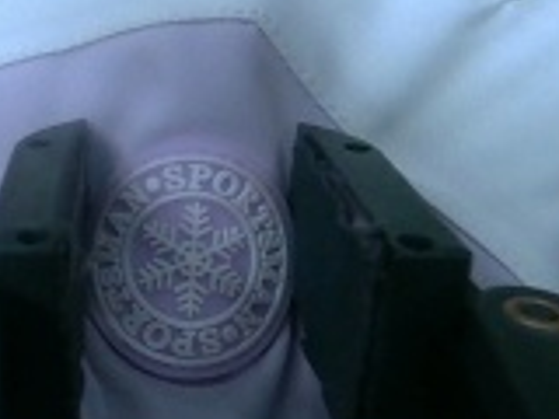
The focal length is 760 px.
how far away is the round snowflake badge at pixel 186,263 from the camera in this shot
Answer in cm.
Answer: I'd estimate 8.7 cm.
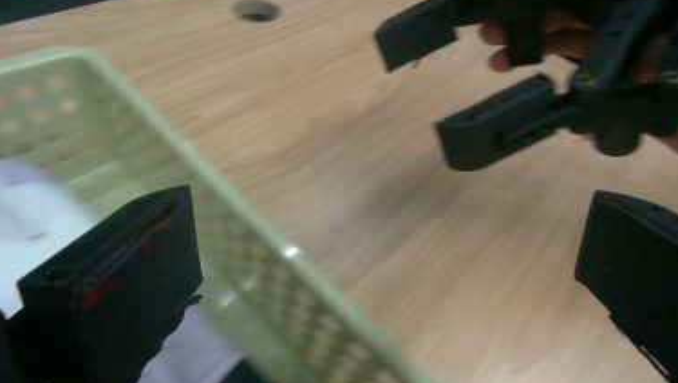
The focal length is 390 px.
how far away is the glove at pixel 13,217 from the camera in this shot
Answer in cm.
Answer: I'd estimate 16.2 cm.
